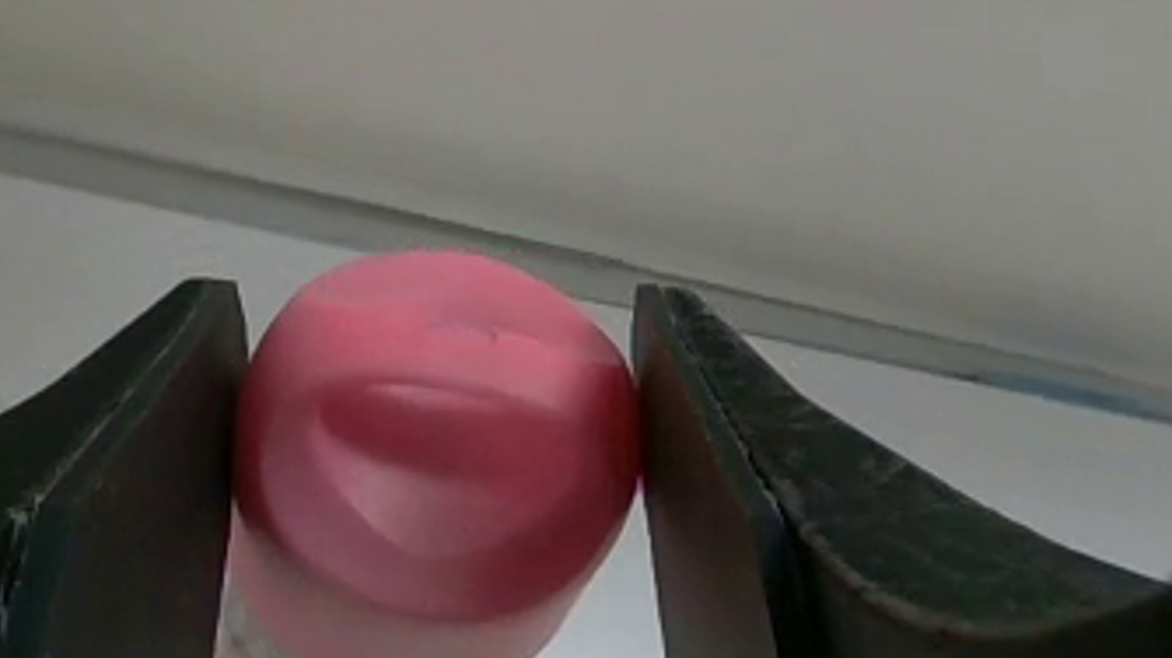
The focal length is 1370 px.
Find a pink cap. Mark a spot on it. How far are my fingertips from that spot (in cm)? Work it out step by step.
Where the fingertips would meet: pixel (438, 313), depth: about 14.9 cm
Pink cap: pixel (439, 414), depth: about 13.1 cm
Ahead = object depth - fingertip depth = 13.1 - 14.9 = -1.8 cm
Right of the fingertips: about 0.1 cm
Down from the fingertips: about 0.8 cm
Straight-line distance = sqrt(ahead^2 + right^2 + down^2) = sqrt((-1.8)^2 + 0.1^2 + 0.8^2) = 2.0 cm
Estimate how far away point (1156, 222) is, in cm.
55.4
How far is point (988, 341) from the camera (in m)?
0.619
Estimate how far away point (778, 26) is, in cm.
47.0
